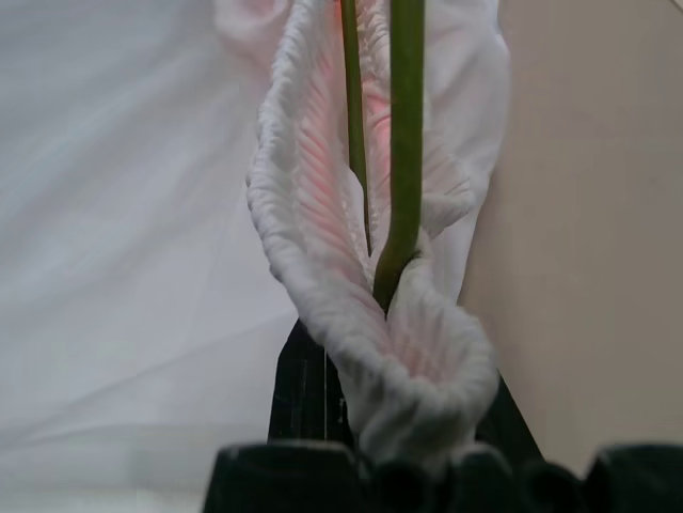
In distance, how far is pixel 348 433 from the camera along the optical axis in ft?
0.204

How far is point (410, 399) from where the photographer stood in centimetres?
6.5

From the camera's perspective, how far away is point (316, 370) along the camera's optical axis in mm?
67

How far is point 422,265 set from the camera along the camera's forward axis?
0.069 m

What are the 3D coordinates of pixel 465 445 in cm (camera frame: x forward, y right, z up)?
(6.1, 1.9, -2.8)

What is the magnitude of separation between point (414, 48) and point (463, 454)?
55 millimetres

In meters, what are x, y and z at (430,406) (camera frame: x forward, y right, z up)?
(0.065, 0.014, -0.023)

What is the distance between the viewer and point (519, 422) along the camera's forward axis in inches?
2.59

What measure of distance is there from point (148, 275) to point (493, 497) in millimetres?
185

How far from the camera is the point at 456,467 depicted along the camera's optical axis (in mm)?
53

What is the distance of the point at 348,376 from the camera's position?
6.7 centimetres

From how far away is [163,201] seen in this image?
21.4cm

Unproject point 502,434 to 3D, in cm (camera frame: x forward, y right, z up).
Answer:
(6.3, 2.5, -2.7)

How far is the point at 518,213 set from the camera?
200mm
